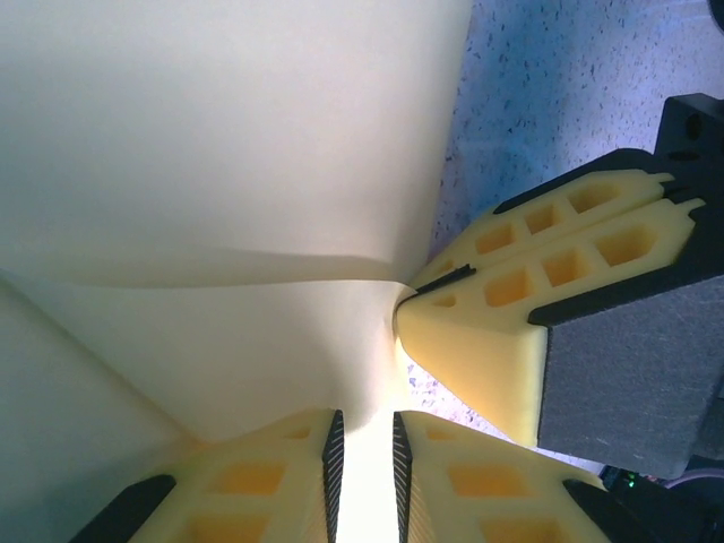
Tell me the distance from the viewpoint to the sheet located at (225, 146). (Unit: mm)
around 72mm
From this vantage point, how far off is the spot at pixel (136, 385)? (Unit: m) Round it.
around 0.07m
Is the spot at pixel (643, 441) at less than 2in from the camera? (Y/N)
N
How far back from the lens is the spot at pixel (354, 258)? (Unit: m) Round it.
around 0.10m
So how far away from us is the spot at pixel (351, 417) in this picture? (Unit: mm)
around 109mm
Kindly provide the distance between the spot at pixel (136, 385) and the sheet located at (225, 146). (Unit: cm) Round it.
around 4cm
